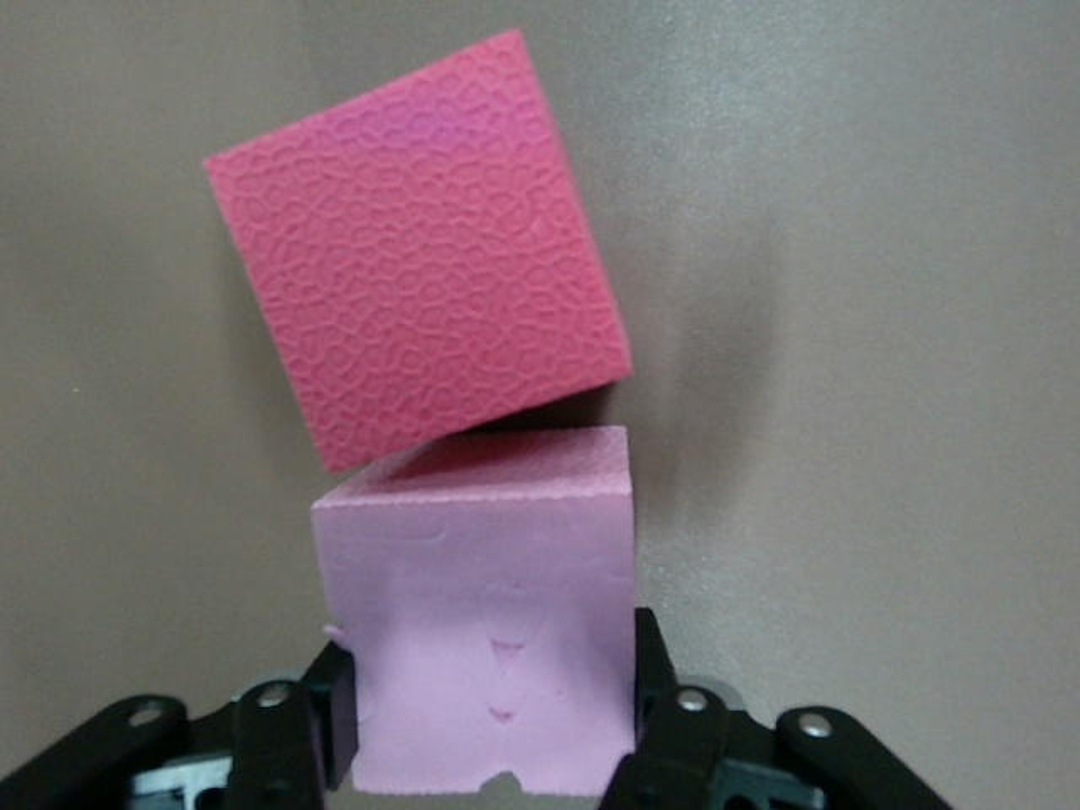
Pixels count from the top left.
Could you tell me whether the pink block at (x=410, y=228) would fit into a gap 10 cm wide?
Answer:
Yes
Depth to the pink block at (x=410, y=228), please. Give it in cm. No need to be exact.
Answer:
About 11 cm
